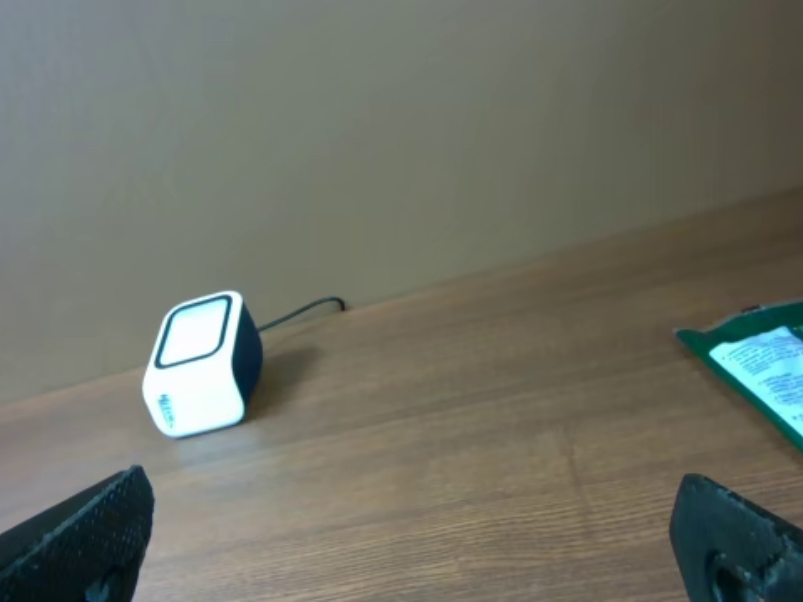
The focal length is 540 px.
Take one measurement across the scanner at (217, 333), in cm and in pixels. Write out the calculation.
Real size ≈ 10.7 cm
Edge pixels: (184, 302), (260, 373)
Apparent size = √((260 − 184)² + (373 − 302)²) = 104 px
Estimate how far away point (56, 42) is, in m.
0.52
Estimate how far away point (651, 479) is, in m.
0.31
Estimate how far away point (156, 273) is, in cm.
62.8
